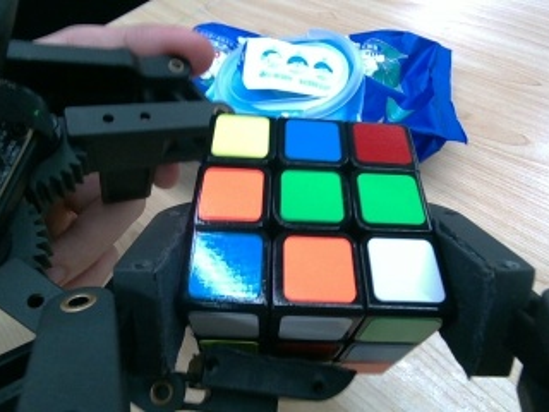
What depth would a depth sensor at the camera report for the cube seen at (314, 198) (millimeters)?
about 80 millimeters

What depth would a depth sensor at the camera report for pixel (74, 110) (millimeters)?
about 100 millimeters

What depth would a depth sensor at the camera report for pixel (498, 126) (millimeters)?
about 263 millimeters

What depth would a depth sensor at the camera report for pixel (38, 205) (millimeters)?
about 95 millimeters

